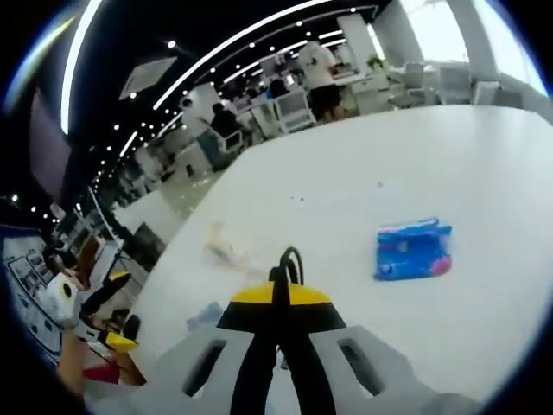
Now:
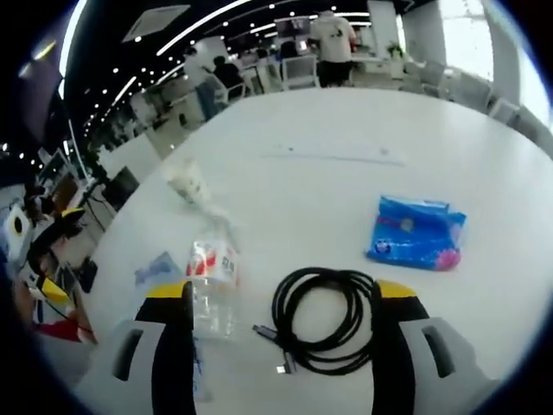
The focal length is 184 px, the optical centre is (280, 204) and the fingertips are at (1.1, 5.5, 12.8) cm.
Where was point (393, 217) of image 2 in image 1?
[391, 243]
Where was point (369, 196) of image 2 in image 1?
[371, 229]
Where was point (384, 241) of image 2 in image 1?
[386, 264]
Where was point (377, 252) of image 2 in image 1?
[382, 274]
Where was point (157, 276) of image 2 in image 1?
[209, 321]
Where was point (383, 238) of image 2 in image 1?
[385, 261]
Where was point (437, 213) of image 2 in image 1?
[426, 232]
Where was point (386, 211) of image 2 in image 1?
[384, 241]
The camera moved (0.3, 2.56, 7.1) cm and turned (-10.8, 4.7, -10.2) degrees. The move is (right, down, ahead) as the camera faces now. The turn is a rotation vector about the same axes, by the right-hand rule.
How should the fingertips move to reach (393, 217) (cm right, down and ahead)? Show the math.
In image 1: (391, 243)
Lens distortion: noticeable, but triangulation still works here
Without the rotation = (391, 243) rotated by (10.8, -4.7, 10.2) degrees = (364, 223)
Parallax in x = 364 − 393 = -29 px
Pixels from centre = 364 − 280 = 84 px
Depth = (focal length × move right − pixels from centre × move ahead) / parallax = (184 × 0.3 − 84 × 7.1) / (-29) = (55.2 − 596.4) / (-29) = -541.2 / (-29) = 18.7 cm
Right of the camera ≈ 13.4 cm
Down from the camera ≈ 1.6 cm
Offset = (right, down, depth) − fingertips = (13.4, 1.6, 18.7) − (1.1, 5.5, 12.8) = (12.3, -3.9, 5.9) cm
Would closing now pinch that exact spot? no
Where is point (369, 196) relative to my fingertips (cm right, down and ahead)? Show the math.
In image 1: (371, 229)
Lens distortion: too large to triangulate
Depth by eye ≈ 24.9 cm
Right of the camera ≈ 13.2 cm
Down from the camera ≈ -1.1 cm
Offset = (right, down, depth) − fingertips = (13.2, -1.1, 24.9) − (1.1, 5.5, 12.8) = (12.1, -6.6, 12.1) cm
Would closing now pinch that exact spot? no
